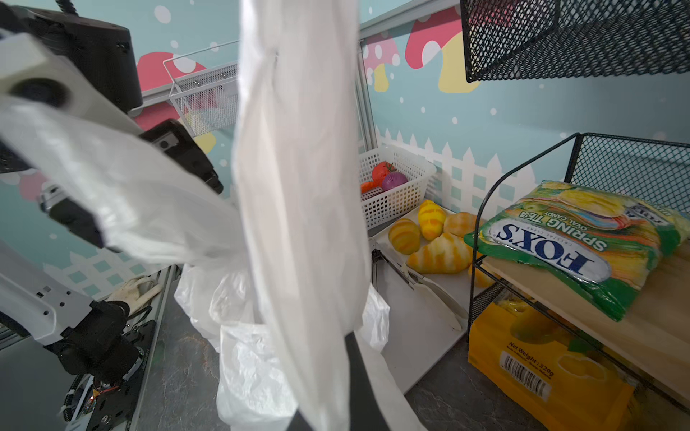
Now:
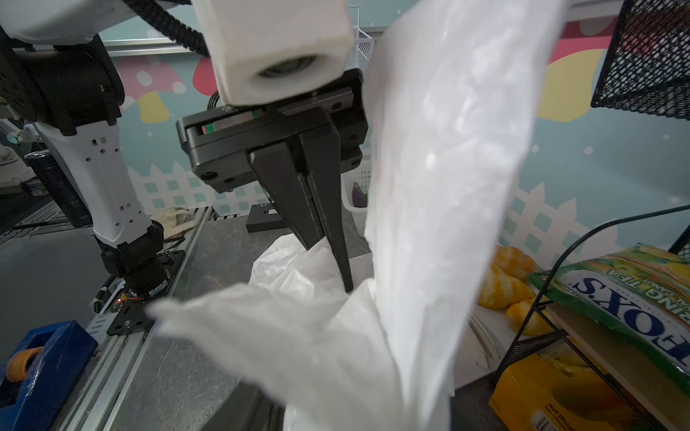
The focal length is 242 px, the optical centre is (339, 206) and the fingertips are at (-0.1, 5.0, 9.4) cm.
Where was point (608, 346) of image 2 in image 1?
[533, 278]
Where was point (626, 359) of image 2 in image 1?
[546, 284]
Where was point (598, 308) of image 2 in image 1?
[517, 249]
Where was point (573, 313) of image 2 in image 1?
[502, 259]
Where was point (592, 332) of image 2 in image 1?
[521, 271]
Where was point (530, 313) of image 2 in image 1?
[473, 270]
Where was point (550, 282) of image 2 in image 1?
[477, 238]
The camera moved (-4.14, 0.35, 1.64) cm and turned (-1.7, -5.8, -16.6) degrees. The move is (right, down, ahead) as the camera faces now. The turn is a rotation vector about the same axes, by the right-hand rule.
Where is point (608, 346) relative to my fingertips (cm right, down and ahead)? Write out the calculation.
Same point in image 1: (533, 278)
Lens distortion: small
Corrected for the turn = (533, 278) rotated by (1.7, 5.8, 16.6) degrees = (543, 336)
Shift in x = 543 − 608 = -65 px
Pixels from centre = 543 − 339 = 204 px
Depth = (focal length × move right − pixels from centre × move ahead) / shift = (242 × (-4.14) − 204 × 1.64) / (-65) = (-1001.88 − 334.56) / (-65) = -1336.44 / (-65) = 20.6 cm
Right of the camera ≈ 23.0 cm
Down from the camera ≈ 11.2 cm
Offset = (right, down, depth) − fingertips = (23.0, 11.2, 20.6) − (-0.1, 5.0, 9.4) = (23.1, 6.2, 11.2) cm
Is that point where the fingertips would close? no
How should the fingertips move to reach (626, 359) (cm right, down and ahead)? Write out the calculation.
Same point in image 1: (546, 284)
Lens distortion: small
Corrected for the turn = (546, 284) rotated by (1.7, 5.8, 16.6) degrees = (555, 347)
Shift in x = 555 − 626 = -71 px
Pixels from centre = 555 − 339 = 216 px
Depth = (focal length × move right − pixels from centre × move ahead) / shift = (242 × (-4.14) − 216 × 1.64) / (-71) = (-1001.88 − 354.24) / (-71) = -1356.12 / (-71) = 19.1 cm
Right of the camera ≈ 22.7 cm
Down from the camera ≈ 11.4 cm
Offset = (right, down, depth) − fingertips = (22.7, 11.4, 19.1) − (-0.1, 5.0, 9.4) = (22.8, 6.4, 9.7) cm
Is that point where the fingertips would close? no
